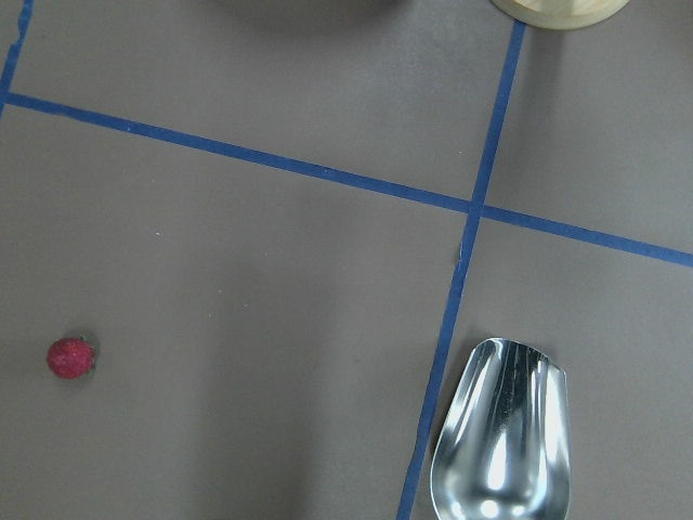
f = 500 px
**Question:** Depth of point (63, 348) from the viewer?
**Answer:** 37.3cm or so.

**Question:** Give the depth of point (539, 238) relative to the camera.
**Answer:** 39.6cm.

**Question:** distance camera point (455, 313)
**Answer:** Depth: 39.4cm.

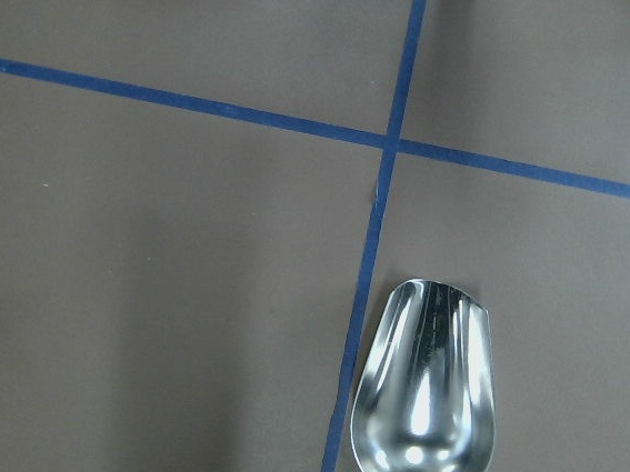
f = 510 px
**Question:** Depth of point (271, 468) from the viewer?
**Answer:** 37.8cm or so.

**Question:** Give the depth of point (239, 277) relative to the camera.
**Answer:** 37.9cm.

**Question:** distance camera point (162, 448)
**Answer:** Depth: 37.6cm.

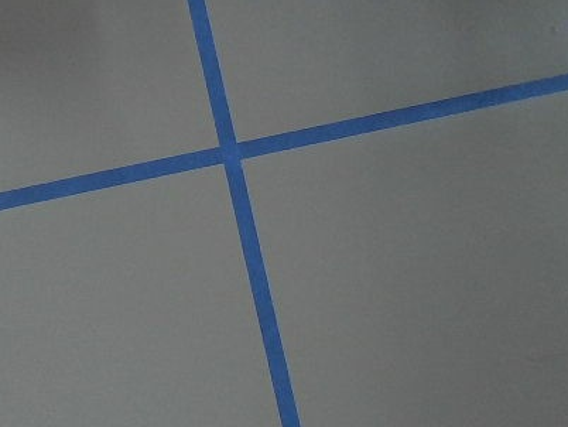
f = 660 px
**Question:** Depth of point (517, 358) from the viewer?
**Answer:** 38.0cm or so.

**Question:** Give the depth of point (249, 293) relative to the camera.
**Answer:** 36.9cm.

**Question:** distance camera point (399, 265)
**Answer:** Depth: 37.9cm.

